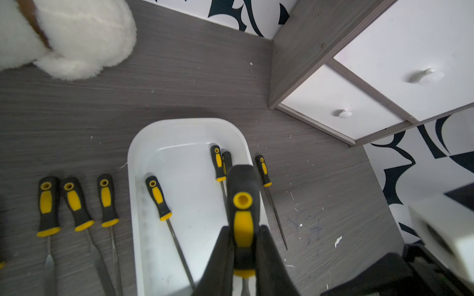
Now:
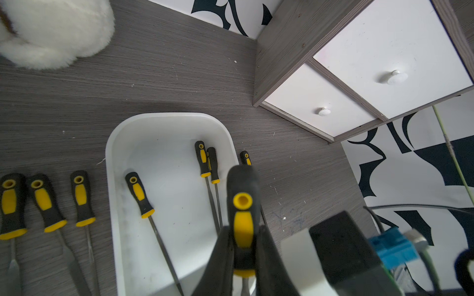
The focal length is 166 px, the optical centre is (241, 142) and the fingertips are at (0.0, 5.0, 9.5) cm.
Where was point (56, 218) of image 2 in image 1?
[85, 218]
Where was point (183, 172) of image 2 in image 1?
[199, 176]
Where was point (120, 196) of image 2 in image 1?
[140, 199]
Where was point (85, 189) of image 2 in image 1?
[110, 191]
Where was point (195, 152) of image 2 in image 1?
[211, 156]
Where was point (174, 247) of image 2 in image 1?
[190, 250]
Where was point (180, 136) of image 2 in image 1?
[197, 141]
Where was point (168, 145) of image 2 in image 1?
[185, 150]
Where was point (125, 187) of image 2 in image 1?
[145, 190]
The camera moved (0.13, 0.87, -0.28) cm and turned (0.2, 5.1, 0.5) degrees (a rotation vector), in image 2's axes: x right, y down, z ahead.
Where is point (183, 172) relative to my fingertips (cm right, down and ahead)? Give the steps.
In image 1: (199, 176)
Lens distortion: small
With the camera's turn undone = (199, 176) rotated by (-0.2, -5.1, -0.5) degrees = (183, 178)
Parallax in y = 178 − 172 = 6 px, too small to triangulate
Depth ≈ 27.5 cm
Right of the camera ≈ -9.6 cm
Down from the camera ≈ 4.6 cm
Offset = (right, down, depth) − fingertips = (-9.6, 4.6, 27.5) − (0.0, 5.0, 9.5) = (-9.6, -0.4, 18.0) cm
Between the fingers? no
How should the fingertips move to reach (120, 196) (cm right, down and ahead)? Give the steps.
In image 1: (140, 199)
Lens distortion: small
With the camera's turn undone = (140, 199) rotated by (-0.2, -5.1, -0.5) degrees = (119, 204)
Parallax in y = 204 − 196 = 8 px, too small to triangulate
Depth ≈ 21.6 cm
Right of the camera ≈ -15.8 cm
Down from the camera ≈ 6.6 cm
Offset = (right, down, depth) − fingertips = (-15.8, 6.6, 21.6) − (0.0, 5.0, 9.5) = (-15.8, 1.6, 12.1) cm
Between the fingers? no
